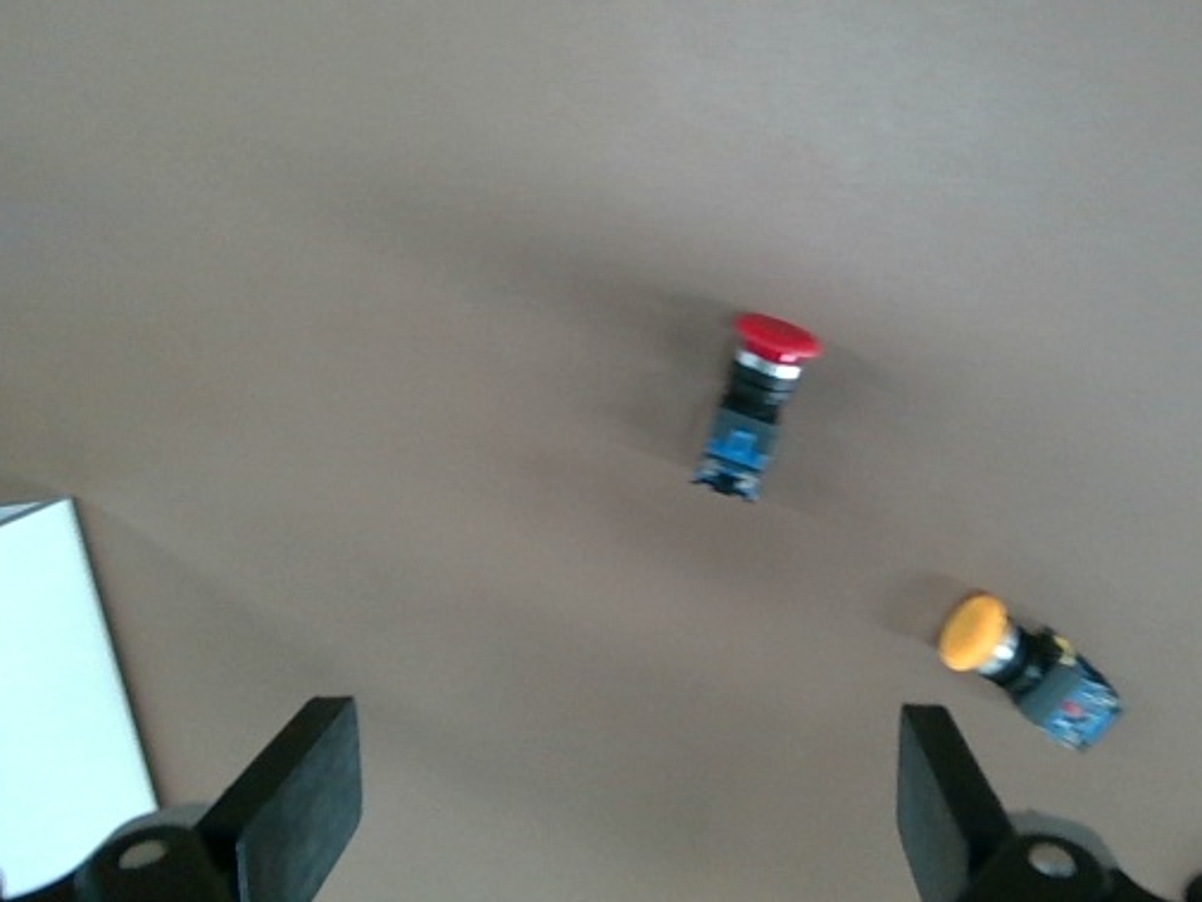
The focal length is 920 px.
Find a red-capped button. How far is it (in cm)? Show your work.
Position in the image: (779, 341)
Endpoints: (737, 328), (818, 355)
Size in pixels = √((818 - 737)² + (355 - 328)²) = 85 px
Real size ≈ 3.7 cm
Distance from the camera = focal length × real size / size in pixels = 920 × 3.7 / 85 = 40.0 cm
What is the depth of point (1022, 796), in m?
0.469
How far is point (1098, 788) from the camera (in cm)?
46.4
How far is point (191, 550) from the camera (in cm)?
47.8
